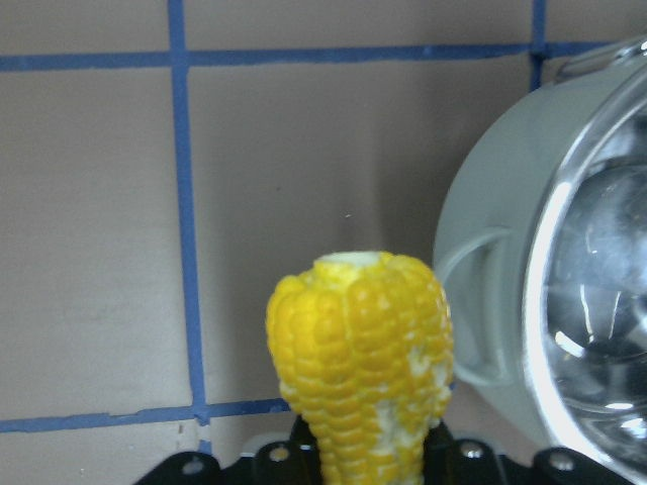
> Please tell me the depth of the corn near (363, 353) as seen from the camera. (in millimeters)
115 millimeters
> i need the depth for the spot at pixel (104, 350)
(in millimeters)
338 millimeters
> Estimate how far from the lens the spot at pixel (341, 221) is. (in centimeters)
34.5 centimeters
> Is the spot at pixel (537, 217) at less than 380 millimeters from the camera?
yep
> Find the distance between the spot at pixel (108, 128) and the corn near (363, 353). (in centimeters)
28.4 centimeters
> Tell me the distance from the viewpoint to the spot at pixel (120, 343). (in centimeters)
33.9 centimeters
